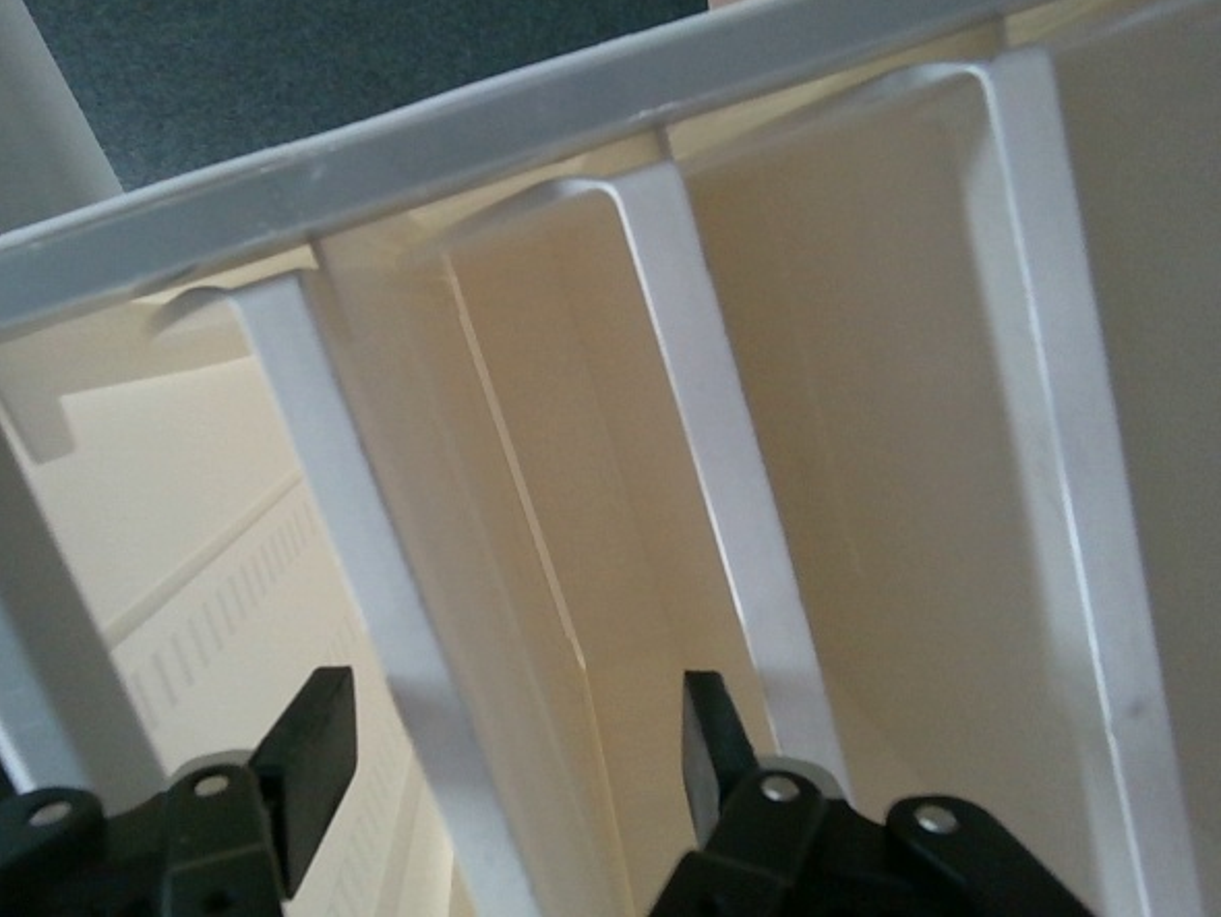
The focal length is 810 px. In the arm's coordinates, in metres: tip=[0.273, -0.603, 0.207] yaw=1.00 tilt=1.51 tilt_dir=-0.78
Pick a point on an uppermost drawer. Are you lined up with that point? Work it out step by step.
Uppermost drawer: pixel (383, 607)
Going straight down, the gripper lands at: (514, 732)
Offset right in the image ≈ -0.033 m
Offset up in the image ≈ 0.027 m
Image right, in the arm's axes = (cos(yaw), sin(yaw)) = (cos(1.00), sin(1.00)) = (0.540, 0.841)
Image up, in the arm's axes = (-sin(yaw), cos(yaw)) = (-0.841, 0.540)
Move = offset right × image right + offset up × image up = -0.033 × (0.540, 0.841) + 0.027 × (-0.841, 0.540) = (-0.041, -0.013) m
New position = tip + move = (0.273, -0.603) + (-0.041, -0.013) = (0.232, -0.616) m
Distance to move = √((-0.041)² + (-0.013)²) = 0.043 m
Lined up (within 0.02 m)? 0.043 ≥ 0.02, so no
